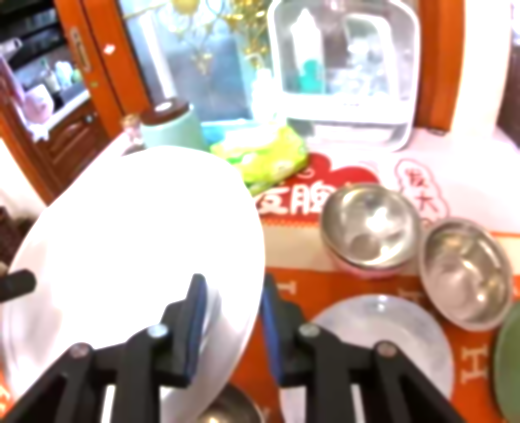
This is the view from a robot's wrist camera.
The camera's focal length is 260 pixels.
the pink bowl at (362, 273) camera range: 24.3 centimeters
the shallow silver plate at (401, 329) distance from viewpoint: 22.8 centimeters
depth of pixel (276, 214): 37.9 centimeters
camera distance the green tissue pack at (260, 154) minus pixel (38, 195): -58.2 centimeters
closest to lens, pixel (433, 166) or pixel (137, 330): Pixel (137, 330)
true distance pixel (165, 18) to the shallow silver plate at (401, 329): 72.2 centimeters
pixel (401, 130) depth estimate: 42.1 centimeters
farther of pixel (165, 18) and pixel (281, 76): Pixel (165, 18)
